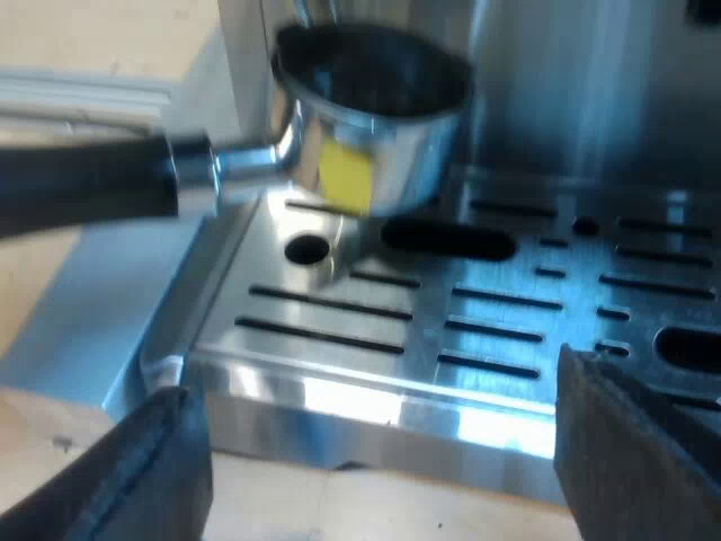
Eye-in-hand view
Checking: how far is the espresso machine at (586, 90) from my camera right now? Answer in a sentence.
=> By my estimate, the espresso machine at (586, 90) is 26.8 cm from the camera.
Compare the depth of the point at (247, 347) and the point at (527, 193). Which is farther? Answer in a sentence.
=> Of the point at (247, 347) and the point at (527, 193), the one farther from the camera is the point at (527, 193).
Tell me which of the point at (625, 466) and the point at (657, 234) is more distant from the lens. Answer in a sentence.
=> For the point at (625, 466) versus the point at (657, 234), the deeper object is the point at (657, 234).
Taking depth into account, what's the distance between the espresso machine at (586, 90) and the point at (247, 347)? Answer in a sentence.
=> The segment joining the espresso machine at (586, 90) and the point at (247, 347) has a length of 16.3 cm.
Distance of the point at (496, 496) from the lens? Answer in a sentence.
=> The point at (496, 496) appears at a camera distance of 27.6 cm.
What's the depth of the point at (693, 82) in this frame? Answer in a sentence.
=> The depth of the point at (693, 82) is 25.7 cm.
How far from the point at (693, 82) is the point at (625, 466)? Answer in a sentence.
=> The point at (625, 466) and the point at (693, 82) sit about 21.2 cm from each other.
